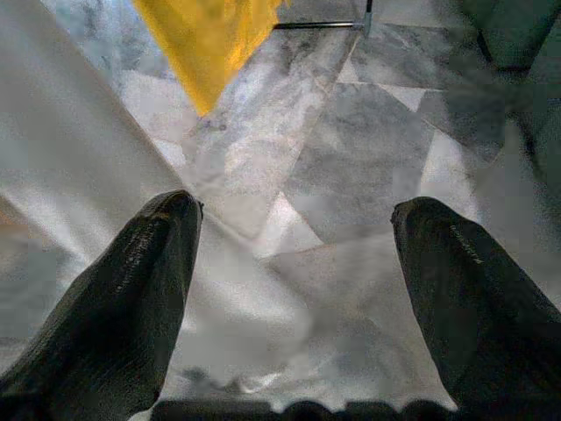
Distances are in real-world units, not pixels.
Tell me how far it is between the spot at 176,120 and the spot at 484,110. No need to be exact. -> 83 centimeters
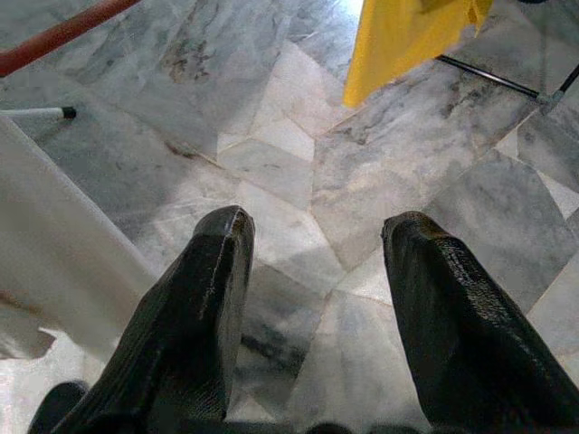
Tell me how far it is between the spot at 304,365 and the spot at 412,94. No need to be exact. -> 77 centimeters
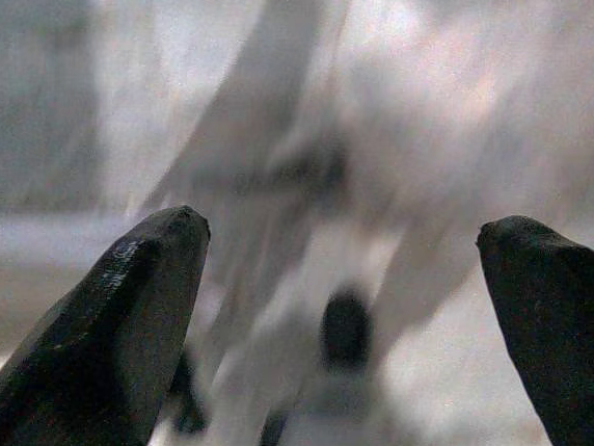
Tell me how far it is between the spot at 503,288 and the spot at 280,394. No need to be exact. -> 61 centimeters
